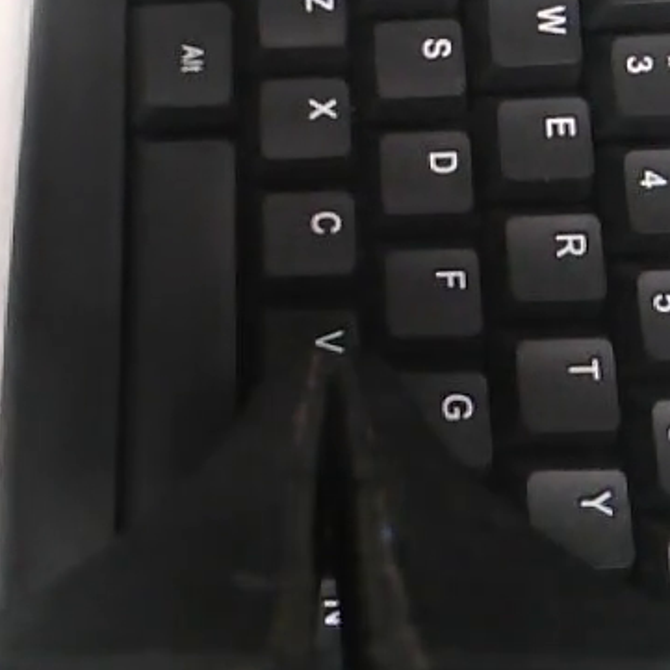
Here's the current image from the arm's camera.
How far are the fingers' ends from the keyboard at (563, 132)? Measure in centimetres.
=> Distance is 6.5 cm.
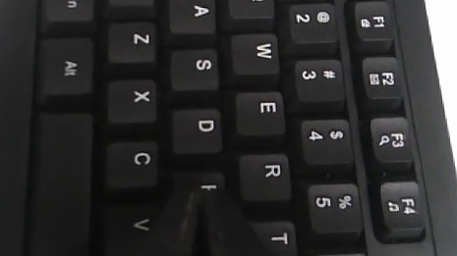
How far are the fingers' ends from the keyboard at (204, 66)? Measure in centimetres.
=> Distance is 5.7 cm.
